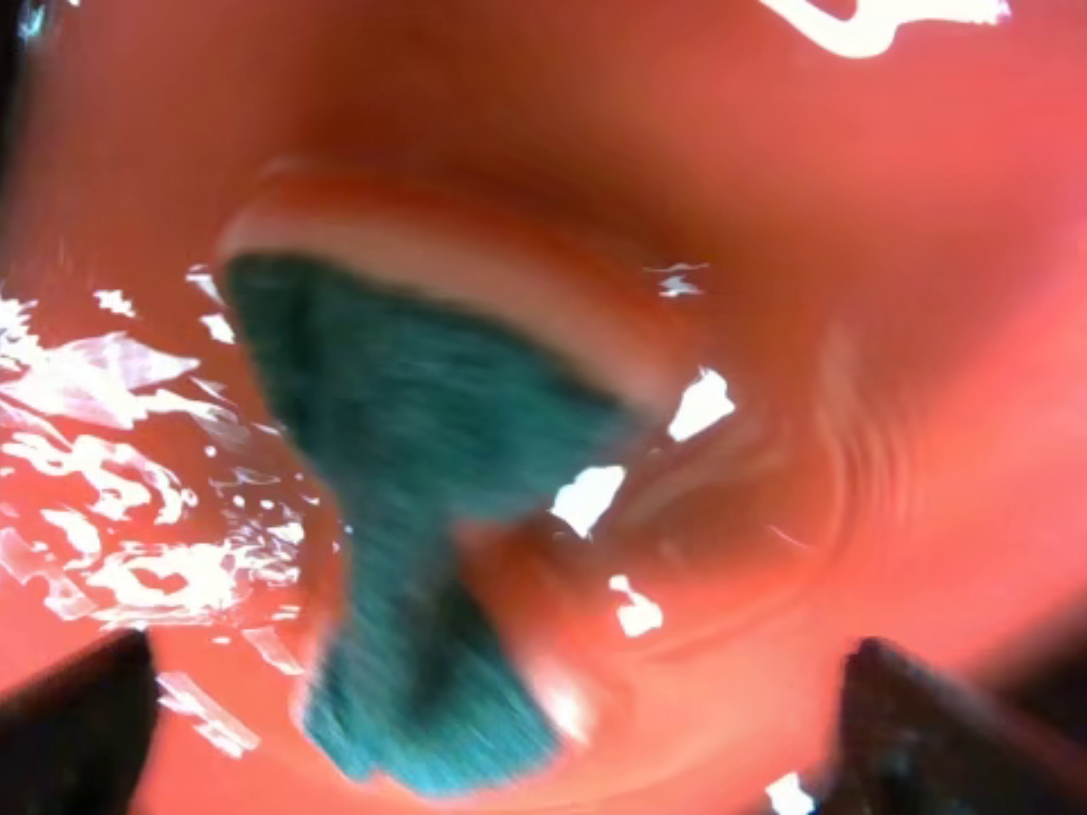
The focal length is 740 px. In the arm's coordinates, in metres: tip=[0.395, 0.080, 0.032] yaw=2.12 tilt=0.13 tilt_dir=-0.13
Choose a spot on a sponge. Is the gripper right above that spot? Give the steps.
Sponge: pixel (435, 698)
Where the gripper would land: (513, 510)
Error right in the image ≈ -0.010 m
Error up in the image ≈ -0.018 m
Image right, in the arm's axes = (cos(yaw), sin(yaw)) = (cos(2.12), sin(2.12)) = (-0.522, 0.853)
Image up, in the arm's axes = (-sin(yaw), cos(yaw)) = (-0.853, -0.522)
Move = error right × image right + error up × image up = -0.010 × (-0.522, 0.853) + (-0.018) × (-0.853, -0.522) = (0.021, 0.001) m
Target = tip + move = (0.395, 0.080) + (0.021, 0.001) = (0.416, 0.081) m
Distance to move = √(0.021² + 0.001²) = 0.021 m
Lined up (within 0.02 m)? 0.021 ≥ 0.02, so no
